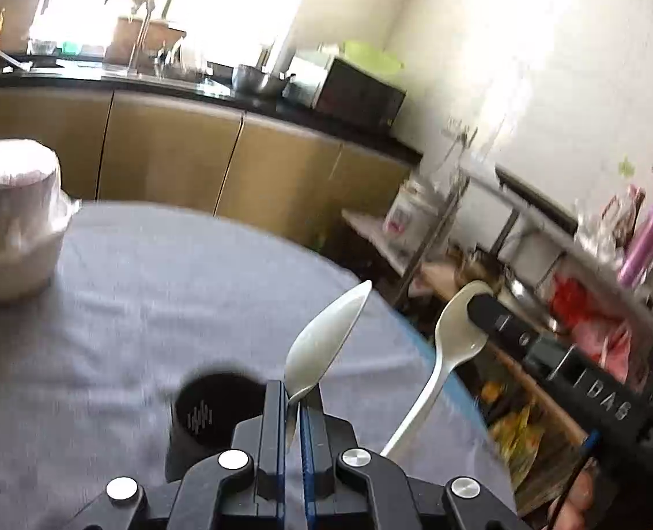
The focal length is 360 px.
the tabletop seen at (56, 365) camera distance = 26.4 centimetres
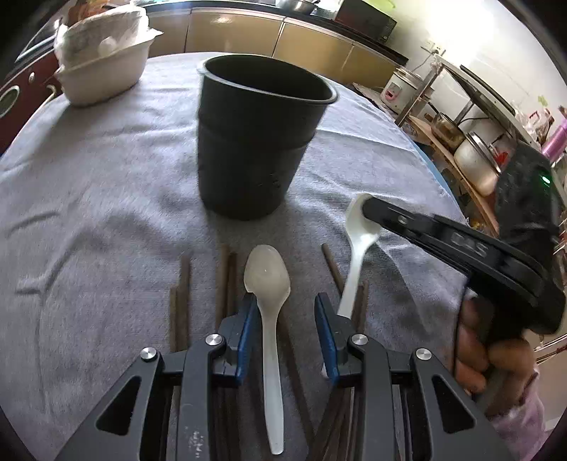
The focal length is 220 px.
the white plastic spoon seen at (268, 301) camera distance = 14.1 centimetres
